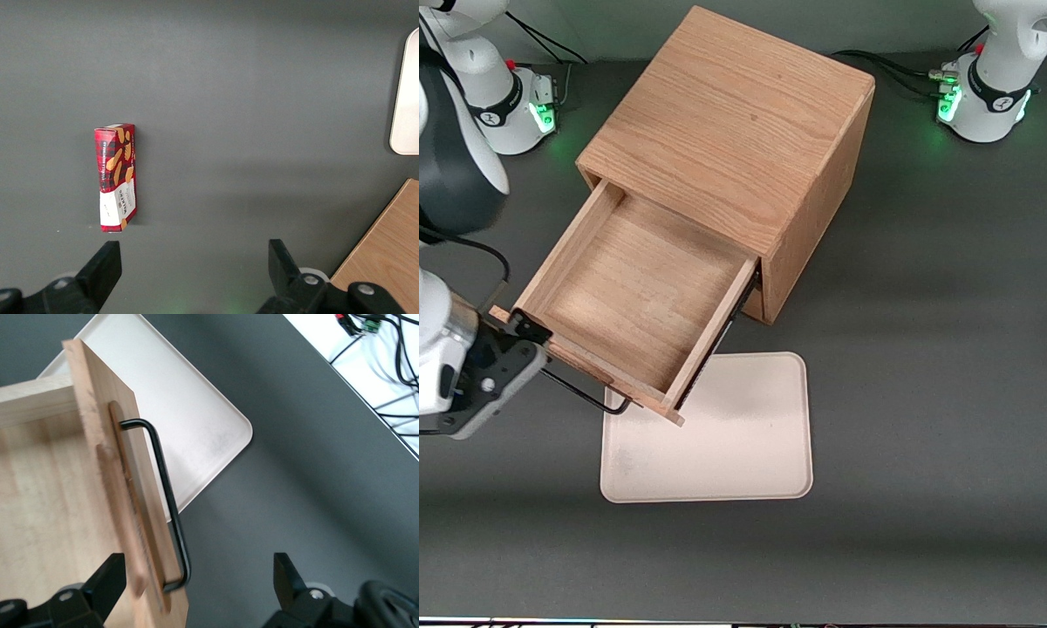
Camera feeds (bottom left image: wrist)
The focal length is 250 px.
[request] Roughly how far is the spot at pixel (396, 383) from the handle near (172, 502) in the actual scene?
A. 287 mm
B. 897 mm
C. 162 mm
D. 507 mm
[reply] D
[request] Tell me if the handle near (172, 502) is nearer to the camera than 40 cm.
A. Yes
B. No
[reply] A
